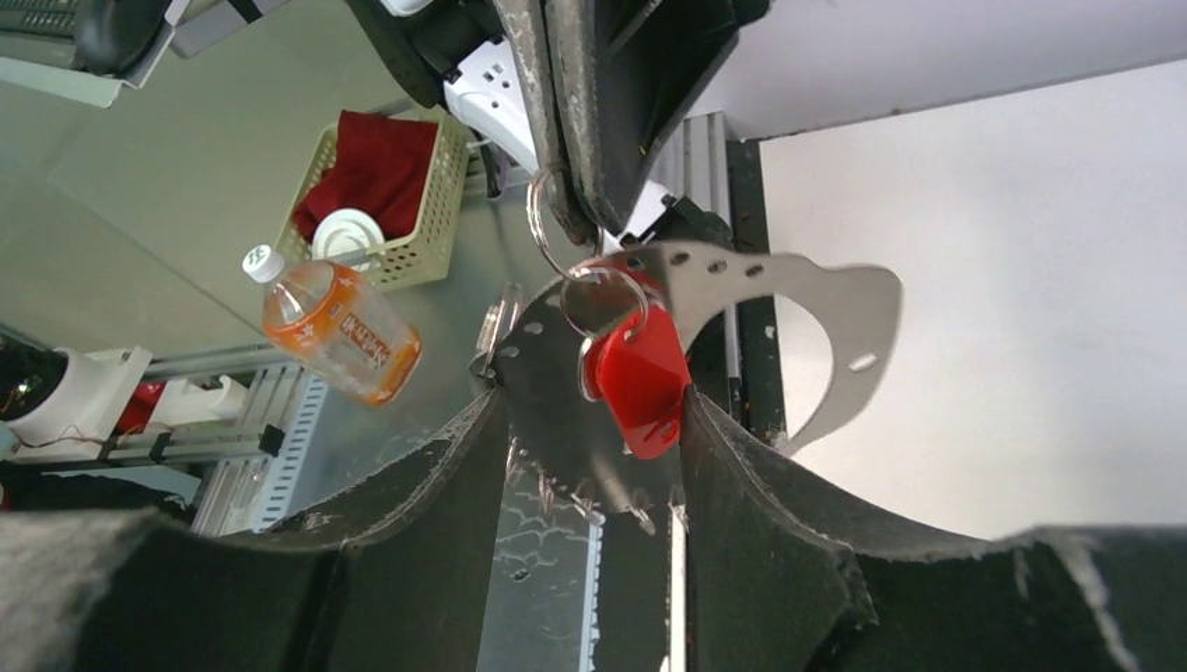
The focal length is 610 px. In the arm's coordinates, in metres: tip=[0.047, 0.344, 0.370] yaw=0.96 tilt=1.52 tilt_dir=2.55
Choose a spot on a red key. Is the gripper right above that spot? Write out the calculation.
Red key: pixel (640, 364)
Where the gripper would land: (592, 404)
Error right in the picture ~ 0.018 m
Error up in the picture ~ -0.005 m (measured in the arm's xy plane; from this camera angle, the point appears above the landing spot)
Picture right, in the arm's axes = (cos(yaw), sin(yaw)) = (cos(0.96), sin(0.96)) = (0.574, 0.819)
Picture up, in the arm's axes = (-sin(yaw), cos(yaw)) = (-0.819, 0.574)
Move = error right * picture right + error up * picture up = 0.018 * (0.574, 0.819) + (-0.005) * (-0.819, 0.574) = (0.014, 0.012) m
Goal = tip + move = (0.047, 0.344) + (0.014, 0.012) = (0.061, 0.356) m
Length of the move = sqrt(0.014**2 + 0.012**2) = 0.018 m
Lined up (within 0.02 m)? 0.018 < 0.02, so yes
